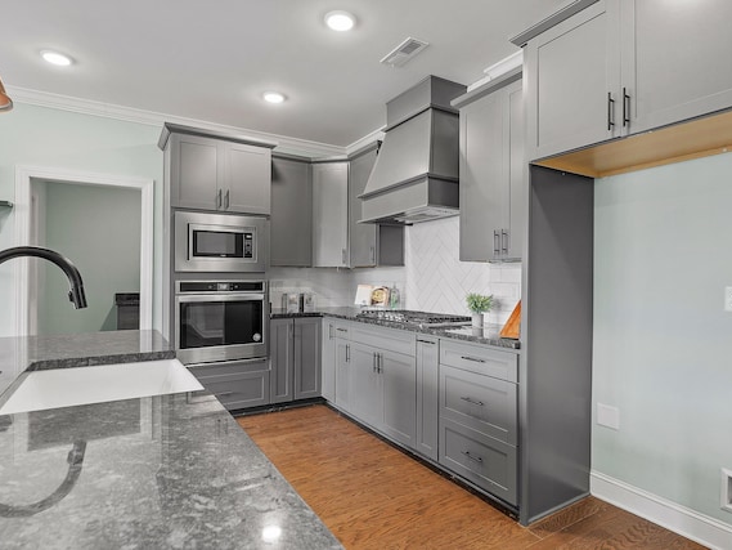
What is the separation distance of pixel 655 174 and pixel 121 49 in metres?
3.25

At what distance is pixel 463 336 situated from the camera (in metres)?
2.57

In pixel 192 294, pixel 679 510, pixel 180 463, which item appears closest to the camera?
pixel 180 463

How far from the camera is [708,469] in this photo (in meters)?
2.06

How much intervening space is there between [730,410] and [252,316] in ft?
10.8

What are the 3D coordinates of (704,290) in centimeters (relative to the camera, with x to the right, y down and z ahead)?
(155, 7, 208)

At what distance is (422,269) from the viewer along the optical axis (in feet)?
12.9

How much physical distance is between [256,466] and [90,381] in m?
1.11

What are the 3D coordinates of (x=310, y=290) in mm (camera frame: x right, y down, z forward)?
(-589, 164, 4839)

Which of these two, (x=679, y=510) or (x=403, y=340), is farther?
(x=403, y=340)

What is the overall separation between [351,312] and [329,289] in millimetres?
744

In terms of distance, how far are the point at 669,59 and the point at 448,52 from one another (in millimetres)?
1503

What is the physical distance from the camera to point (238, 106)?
3.87 m

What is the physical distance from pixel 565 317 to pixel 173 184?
3.08m

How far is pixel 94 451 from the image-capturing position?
76cm

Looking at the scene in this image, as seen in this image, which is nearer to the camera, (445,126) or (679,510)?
(679,510)

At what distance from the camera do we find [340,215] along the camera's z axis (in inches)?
177

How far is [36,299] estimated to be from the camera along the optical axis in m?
3.99

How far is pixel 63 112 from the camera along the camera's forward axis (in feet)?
12.3

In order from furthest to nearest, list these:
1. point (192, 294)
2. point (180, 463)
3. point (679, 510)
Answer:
1. point (192, 294)
2. point (679, 510)
3. point (180, 463)

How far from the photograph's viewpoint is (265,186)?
411 cm

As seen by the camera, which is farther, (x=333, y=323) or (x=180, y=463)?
(x=333, y=323)

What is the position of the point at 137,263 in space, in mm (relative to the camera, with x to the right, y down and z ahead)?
(-3058, -155, 6072)
